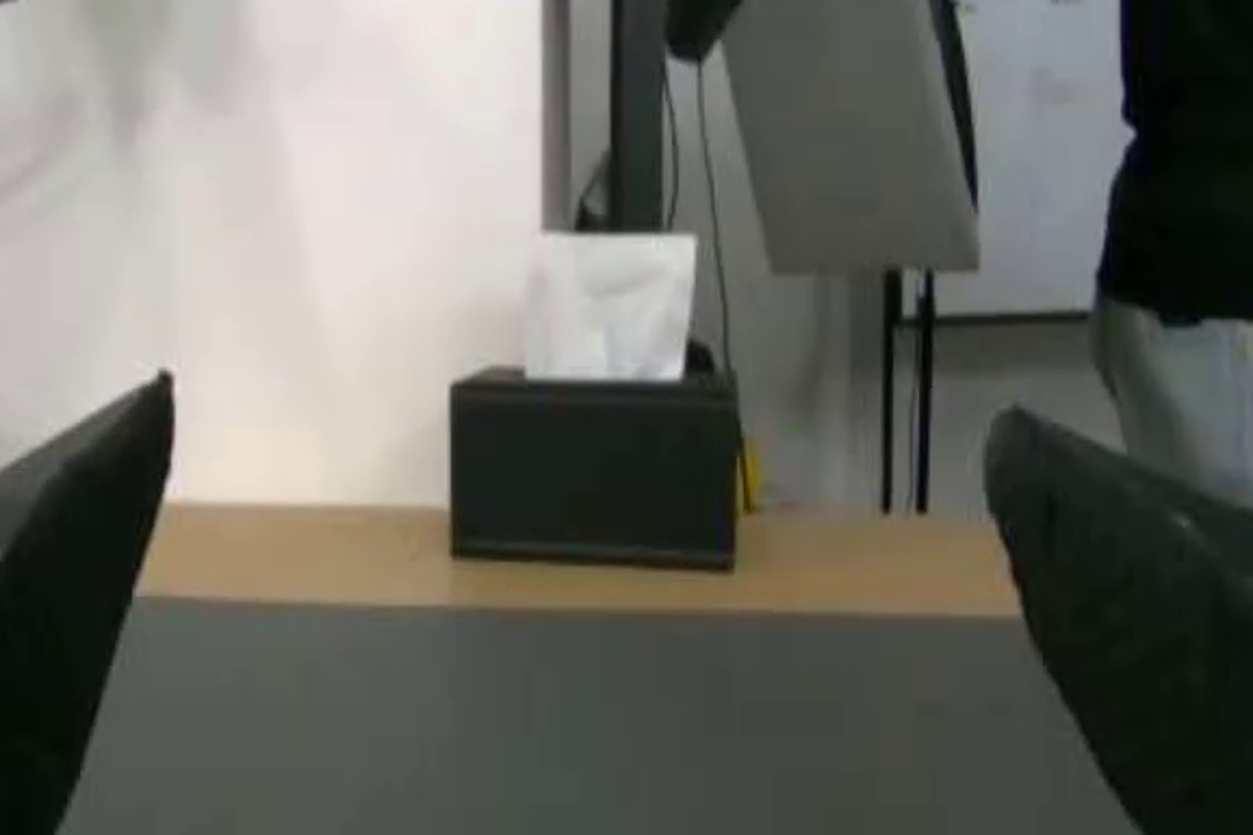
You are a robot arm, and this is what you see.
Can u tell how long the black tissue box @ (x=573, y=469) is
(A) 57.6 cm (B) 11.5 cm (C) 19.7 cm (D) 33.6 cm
C
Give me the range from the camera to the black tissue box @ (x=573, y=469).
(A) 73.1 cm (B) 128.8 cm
A
